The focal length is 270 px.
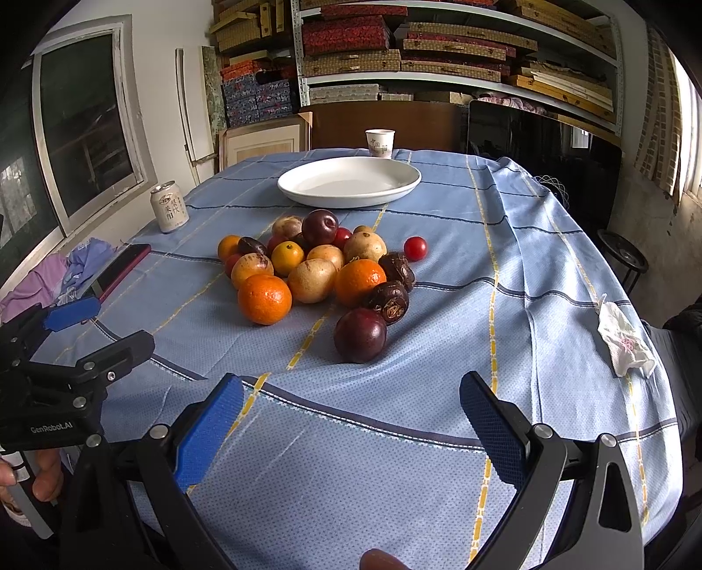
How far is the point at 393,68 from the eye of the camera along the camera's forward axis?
3.309ft

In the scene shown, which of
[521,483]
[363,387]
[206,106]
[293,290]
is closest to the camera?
[521,483]

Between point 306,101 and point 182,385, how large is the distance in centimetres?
163.7

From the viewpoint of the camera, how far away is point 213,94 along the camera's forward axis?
4.024 feet

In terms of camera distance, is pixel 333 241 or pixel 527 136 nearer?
pixel 333 241

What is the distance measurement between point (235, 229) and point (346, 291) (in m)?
0.265

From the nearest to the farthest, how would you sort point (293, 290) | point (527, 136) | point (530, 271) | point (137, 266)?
point (293, 290) → point (530, 271) → point (137, 266) → point (527, 136)

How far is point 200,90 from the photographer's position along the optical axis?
111.5 centimetres

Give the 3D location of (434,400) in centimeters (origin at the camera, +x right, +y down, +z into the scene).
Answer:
(5.6, 6.9, 17.0)

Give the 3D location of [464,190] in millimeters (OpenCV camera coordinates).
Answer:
(218, -213, 466)

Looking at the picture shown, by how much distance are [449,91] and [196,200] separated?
140.0 cm

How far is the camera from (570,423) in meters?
0.139

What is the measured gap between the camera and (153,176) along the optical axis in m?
1.101

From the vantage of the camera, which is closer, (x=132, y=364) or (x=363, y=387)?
(x=132, y=364)

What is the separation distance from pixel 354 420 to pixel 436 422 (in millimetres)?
54

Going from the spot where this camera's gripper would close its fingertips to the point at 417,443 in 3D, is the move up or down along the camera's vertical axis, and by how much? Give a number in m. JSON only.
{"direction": "down", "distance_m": 0.052}

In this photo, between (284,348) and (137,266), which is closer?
(284,348)

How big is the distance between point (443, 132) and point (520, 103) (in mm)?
518

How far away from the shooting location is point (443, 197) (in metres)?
0.435

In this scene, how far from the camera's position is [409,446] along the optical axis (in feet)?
0.476

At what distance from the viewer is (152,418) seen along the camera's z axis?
0.458 ft

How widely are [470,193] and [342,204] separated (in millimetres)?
264

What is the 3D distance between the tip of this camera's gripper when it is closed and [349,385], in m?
0.054

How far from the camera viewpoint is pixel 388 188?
1.529 ft

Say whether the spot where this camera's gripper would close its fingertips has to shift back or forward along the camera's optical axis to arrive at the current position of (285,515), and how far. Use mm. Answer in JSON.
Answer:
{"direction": "back", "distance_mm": 21}

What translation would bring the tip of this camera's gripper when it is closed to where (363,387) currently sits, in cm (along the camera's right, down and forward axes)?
(0.6, 2.4, 4.9)

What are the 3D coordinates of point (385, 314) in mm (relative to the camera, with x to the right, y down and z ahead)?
(25, 12, 210)
